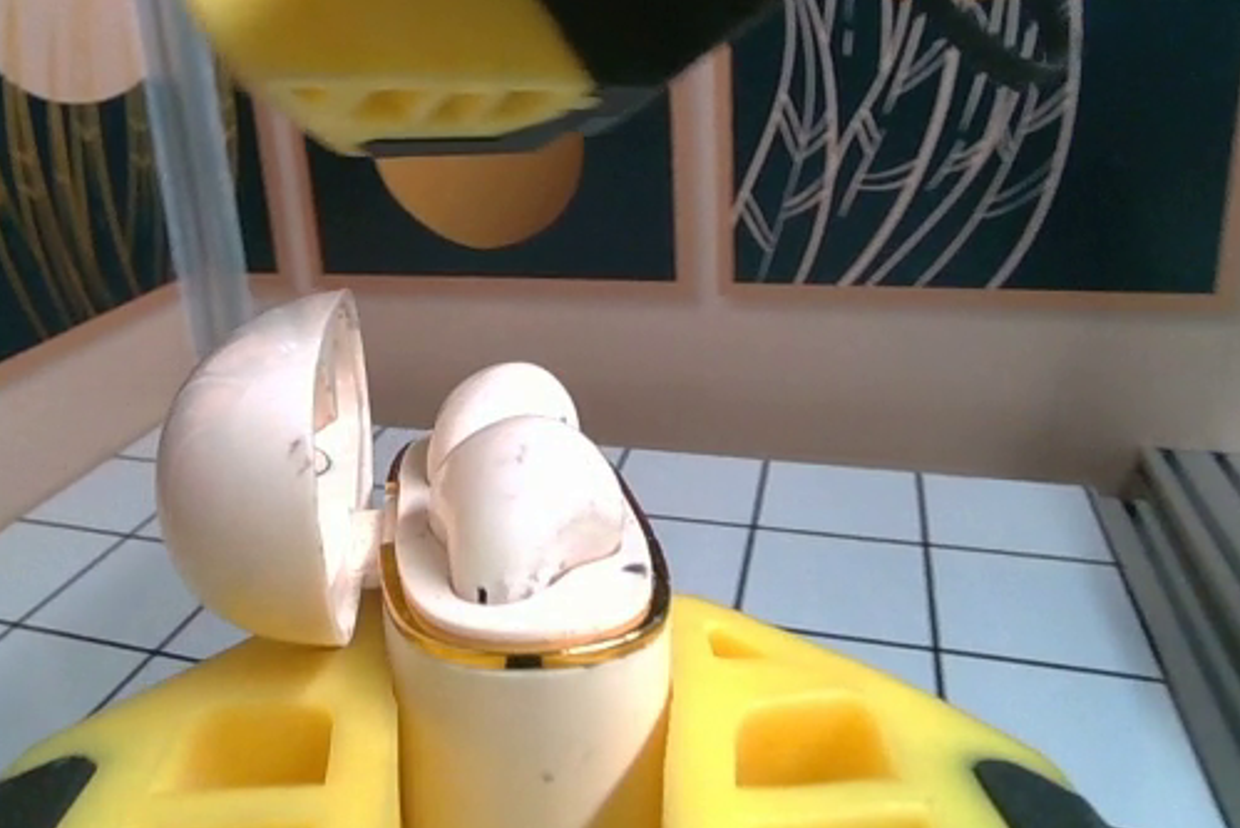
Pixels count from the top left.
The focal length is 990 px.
The Euclidean distance from the lid @ 264,453 to the earbud @ 530,508 measures 0.8 in.
Measured across, the earbud @ 530,508 comes to 0.6 in.
From the lens, the earbud @ 530,508 is about 2.8 in away.
